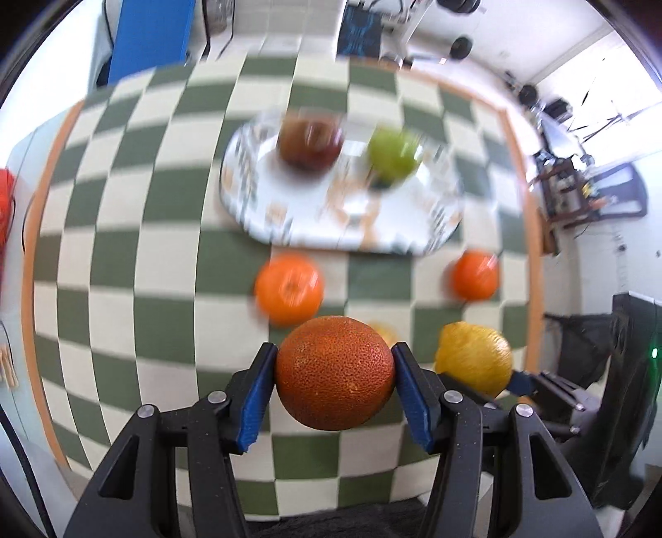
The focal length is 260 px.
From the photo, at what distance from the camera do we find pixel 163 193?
0.23 metres

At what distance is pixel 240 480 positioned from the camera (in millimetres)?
226

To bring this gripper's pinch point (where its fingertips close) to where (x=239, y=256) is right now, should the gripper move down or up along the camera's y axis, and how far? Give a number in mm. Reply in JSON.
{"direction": "up", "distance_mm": 60}

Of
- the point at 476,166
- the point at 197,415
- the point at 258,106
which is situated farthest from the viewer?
the point at 476,166

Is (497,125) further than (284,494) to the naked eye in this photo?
Yes

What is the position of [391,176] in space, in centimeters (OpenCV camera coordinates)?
(6.3, -11.3, 25.3)

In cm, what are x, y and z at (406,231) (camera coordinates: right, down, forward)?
(8.1, -5.4, 26.7)

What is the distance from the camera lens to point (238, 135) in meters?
0.23

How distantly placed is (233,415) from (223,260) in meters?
0.20

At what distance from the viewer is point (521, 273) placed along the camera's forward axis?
328 mm

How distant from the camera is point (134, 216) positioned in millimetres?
222

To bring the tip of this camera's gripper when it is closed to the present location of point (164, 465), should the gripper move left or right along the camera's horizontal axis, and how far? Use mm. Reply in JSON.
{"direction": "left", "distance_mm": 52}

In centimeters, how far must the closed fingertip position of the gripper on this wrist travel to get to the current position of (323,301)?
13.2

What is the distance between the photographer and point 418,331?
28.1cm

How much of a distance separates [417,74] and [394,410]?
1.717ft

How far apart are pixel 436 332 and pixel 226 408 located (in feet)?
0.88

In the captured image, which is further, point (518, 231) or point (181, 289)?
point (518, 231)

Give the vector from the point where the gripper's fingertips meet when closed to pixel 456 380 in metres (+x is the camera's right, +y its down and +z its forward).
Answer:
(0.080, 0.029, 0.010)

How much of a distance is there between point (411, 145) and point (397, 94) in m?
0.15

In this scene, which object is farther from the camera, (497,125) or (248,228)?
(497,125)

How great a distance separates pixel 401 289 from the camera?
280 millimetres

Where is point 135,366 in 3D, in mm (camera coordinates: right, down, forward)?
(-224, 96, 212)

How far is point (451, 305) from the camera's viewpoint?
0.962ft

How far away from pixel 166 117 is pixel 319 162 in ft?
0.77

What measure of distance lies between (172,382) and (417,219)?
0.33 metres

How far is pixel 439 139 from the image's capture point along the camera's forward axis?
0.31 metres

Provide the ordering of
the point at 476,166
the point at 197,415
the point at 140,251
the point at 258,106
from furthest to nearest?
1. the point at 476,166
2. the point at 258,106
3. the point at 140,251
4. the point at 197,415
